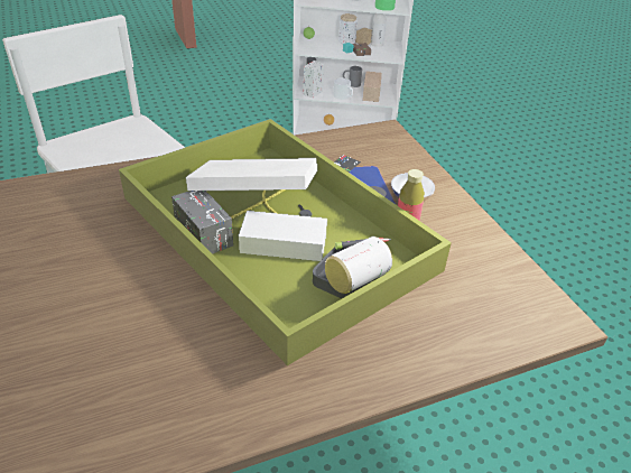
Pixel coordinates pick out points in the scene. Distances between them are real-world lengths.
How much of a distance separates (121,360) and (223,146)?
0.62 m

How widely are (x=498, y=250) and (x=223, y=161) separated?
635 mm

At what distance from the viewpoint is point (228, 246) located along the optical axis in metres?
1.23

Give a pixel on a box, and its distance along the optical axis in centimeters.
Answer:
(282,235), 119.9 centimeters

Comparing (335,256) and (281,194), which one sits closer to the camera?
(335,256)

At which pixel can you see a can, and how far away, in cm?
(358, 265), 106.6 cm

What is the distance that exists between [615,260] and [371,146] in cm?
160.6

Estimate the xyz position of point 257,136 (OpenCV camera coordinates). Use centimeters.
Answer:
(-14.3, -24.7, 150.0)

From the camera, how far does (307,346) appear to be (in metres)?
1.01

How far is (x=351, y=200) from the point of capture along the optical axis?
1.35 meters

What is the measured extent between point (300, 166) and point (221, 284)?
329mm

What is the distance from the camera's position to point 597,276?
8.268 feet

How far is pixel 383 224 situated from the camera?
129.1cm

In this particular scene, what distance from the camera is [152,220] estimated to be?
4.146ft

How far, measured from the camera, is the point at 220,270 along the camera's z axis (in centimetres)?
107.7

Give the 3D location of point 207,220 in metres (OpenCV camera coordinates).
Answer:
(-0.210, -0.031, 1.181)

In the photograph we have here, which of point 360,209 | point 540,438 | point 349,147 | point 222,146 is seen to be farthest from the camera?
point 540,438

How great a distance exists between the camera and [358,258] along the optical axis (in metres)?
1.07

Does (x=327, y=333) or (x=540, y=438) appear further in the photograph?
(x=540, y=438)
